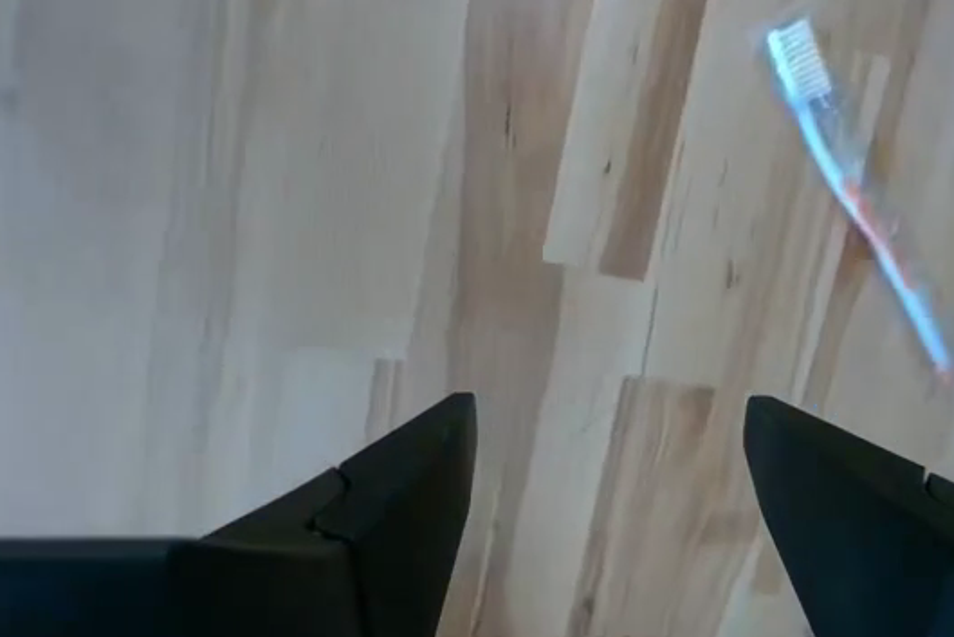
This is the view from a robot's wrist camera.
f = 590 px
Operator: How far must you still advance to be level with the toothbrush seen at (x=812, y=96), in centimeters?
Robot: Roughly 15.7 cm.
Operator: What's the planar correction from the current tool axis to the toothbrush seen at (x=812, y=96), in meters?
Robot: Right: 0.091 m, up: 0.064 m.
